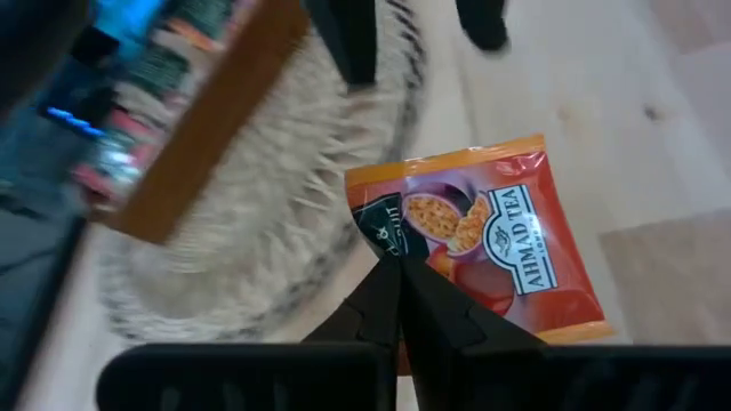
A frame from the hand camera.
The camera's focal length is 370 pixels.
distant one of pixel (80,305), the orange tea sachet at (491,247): pixel (80,305)
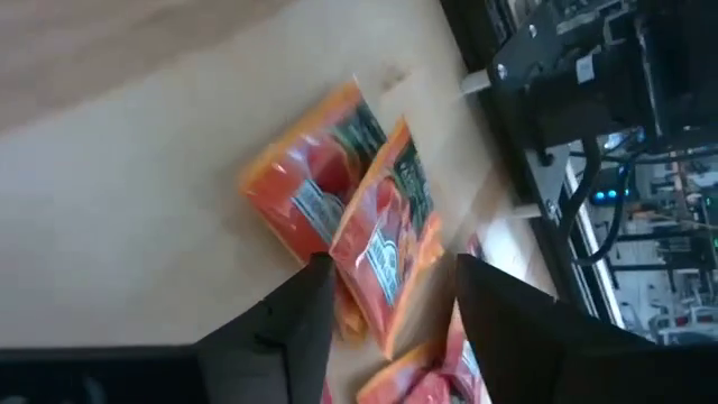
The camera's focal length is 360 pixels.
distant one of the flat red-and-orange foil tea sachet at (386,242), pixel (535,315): the flat red-and-orange foil tea sachet at (386,242)
